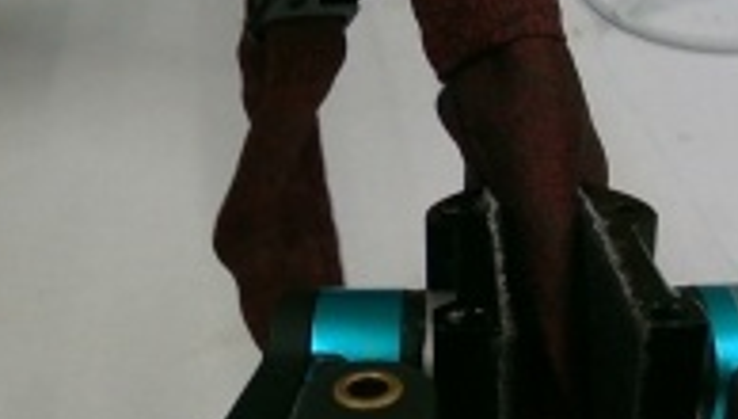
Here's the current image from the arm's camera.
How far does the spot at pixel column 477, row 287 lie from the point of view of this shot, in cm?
8.3 centimeters
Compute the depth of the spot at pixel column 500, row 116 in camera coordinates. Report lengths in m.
0.096 meters
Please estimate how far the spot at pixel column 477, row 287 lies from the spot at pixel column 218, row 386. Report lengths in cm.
20.4 centimeters
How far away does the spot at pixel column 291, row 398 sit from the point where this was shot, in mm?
78 millimeters
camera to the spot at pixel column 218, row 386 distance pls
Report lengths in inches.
10.7 inches
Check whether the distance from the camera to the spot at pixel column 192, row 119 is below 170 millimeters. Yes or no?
no
